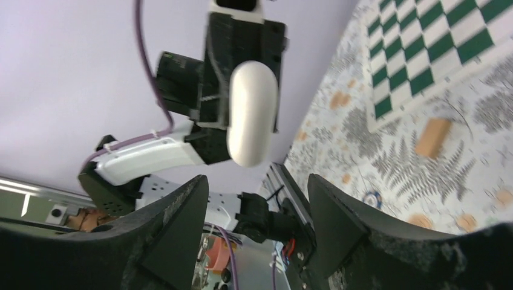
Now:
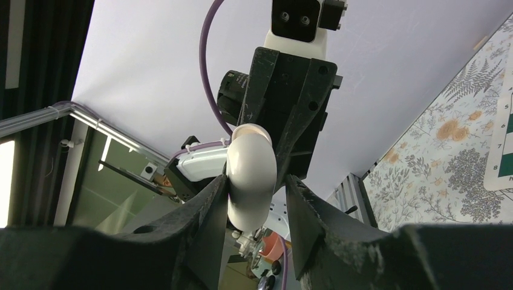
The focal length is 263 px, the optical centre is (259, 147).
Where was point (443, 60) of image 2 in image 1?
[320, 49]
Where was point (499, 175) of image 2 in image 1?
[376, 119]
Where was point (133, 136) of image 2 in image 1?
[28, 179]
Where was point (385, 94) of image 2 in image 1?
[284, 85]
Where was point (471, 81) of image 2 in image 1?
[342, 59]
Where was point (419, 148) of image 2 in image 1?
[320, 121]
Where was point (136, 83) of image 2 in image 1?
[19, 116]
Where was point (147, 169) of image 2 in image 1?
[54, 212]
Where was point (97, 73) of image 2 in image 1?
out of view
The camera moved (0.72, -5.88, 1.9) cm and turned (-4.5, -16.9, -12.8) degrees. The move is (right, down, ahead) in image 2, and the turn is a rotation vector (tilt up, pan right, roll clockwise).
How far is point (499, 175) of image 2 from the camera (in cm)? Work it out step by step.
Same point in image 1: (376, 119)
Lens distortion: small
Corrected for the turn = (376, 119) rotated by (4.5, 16.9, 12.8) degrees = (495, 132)
Parallax in y = 132 - 175 = -43 px
Pixels from centre = 132 - 147 = -15 px
Depth = (focal length * move down - pixels from centre * move ahead) / parallax = (263 * (-5.88) - (-15) * 1.9) / (-43) = (-1546.44 - (-28.5)) / (-43) = -1517.94 / (-43) = 35.3 cm
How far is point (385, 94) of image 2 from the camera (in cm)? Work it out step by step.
Same point in image 1: (284, 85)
Lens distortion: small
Corrected for the turn = (284, 85) rotated by (4.5, 16.9, 12.8) degrees = (386, 74)
Parallax in y = 74 - 94 = -20 px
Pixels from centre = 74 - 147 = -73 px
Depth = (focal length * move down - pixels from centre * move ahead) / parallax = (263 * (-5.88) - (-73) * 1.9) / (-20) = (-1546.44 - (-138.7)) / (-20) = -1407.74 / (-20) = 70.4 cm
